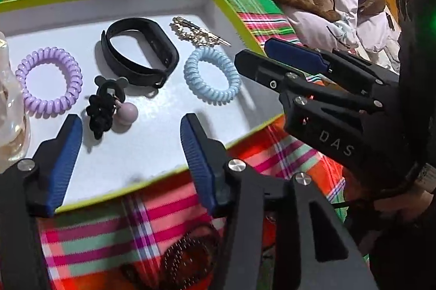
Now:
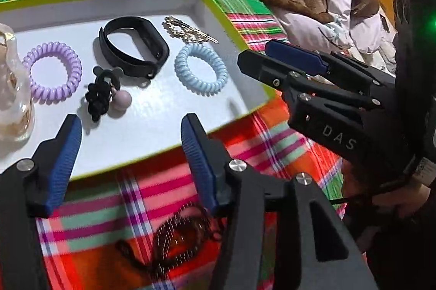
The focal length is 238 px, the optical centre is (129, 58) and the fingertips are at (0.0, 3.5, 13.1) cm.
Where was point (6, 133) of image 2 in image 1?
out of view
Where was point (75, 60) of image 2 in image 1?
[74, 68]
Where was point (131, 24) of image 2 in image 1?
[136, 25]
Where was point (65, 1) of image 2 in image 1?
[65, 1]
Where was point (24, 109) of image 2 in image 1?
[16, 129]
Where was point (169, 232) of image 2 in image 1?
[177, 254]
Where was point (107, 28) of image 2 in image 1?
[110, 30]
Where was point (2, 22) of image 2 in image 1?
out of view
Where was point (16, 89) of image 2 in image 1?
[8, 105]
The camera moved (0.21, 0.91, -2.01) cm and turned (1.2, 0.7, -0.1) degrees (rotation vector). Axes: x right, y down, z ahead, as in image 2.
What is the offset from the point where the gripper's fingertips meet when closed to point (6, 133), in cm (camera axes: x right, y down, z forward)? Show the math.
Same point in image 1: out of view, so can't triangulate
Estimated depth ≈ 13.1 cm
Right of the camera ≈ -7.8 cm
Down from the camera ≈ 4.8 cm
Offset = (right, down, depth) - fingertips = (-7.8, 4.8, 13.1) - (0.0, 3.5, 13.1) = (-7.8, 1.3, 0.0) cm
Is that point where the fingertips would close? no
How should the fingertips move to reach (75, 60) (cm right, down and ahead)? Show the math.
Same point in image 1: (74, 68)
Lens distortion: small
With the camera's turn undone = (74, 68) rotated by (-1.2, -0.7, 0.1) degrees = (71, 73)
Parallax in y = 73 - 60 = 13 px
Pixels from centre = 73 - 58 = 15 px
Depth = (focal length · move down - pixels from centre · move ahead) / parallax = (238 · 0.91 - 15 · (-2.01)) / 13 = (216.58 - (-30.15)) / 13 = 246.73 / 13 = 19.0 cm
Right of the camera = (x - centre x) · depth / focal length = (75 - 129) · 19.0 / 238 = -4.3 cm
Down from the camera = (y - centre y) · depth / focal length = (60 - 58) · 19.0 / 238 = 0.2 cm
Offset = (right, down, depth) - fingertips = (-4.3, 0.2, 19.0) - (0.0, 3.5, 13.1) = (-4.3, -3.3, 5.9) cm
Is that point where the fingertips would close? no
